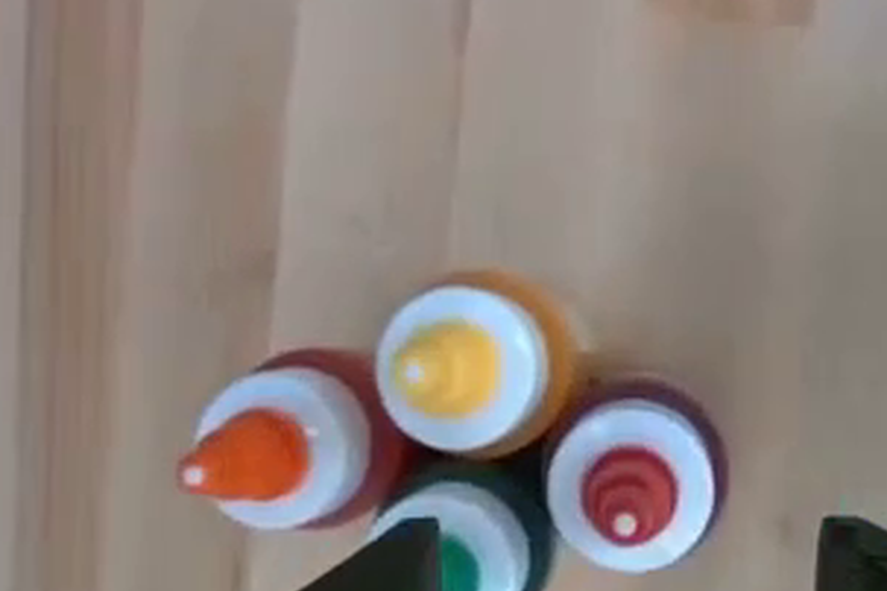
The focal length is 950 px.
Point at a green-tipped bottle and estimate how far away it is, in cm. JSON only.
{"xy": [469, 560], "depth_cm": 15.6}
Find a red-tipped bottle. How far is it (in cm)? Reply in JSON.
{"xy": [633, 478], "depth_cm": 15.1}
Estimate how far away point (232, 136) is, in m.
0.255
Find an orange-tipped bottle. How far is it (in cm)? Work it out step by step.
Pixel: (279, 449)
Opposite edges: (250, 376), (325, 525)
Span in the image = sqrt((325 - 250)^2 + (525 - 376)^2) = 167 px
Physical span: about 2.8 cm
Depth = focal length * physical span / span in the image = 950 * 2.8 / 167 = 15.9 cm
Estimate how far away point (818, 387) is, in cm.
24.2
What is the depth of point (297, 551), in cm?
26.1
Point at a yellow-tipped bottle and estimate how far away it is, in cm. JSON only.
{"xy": [472, 364], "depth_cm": 15.0}
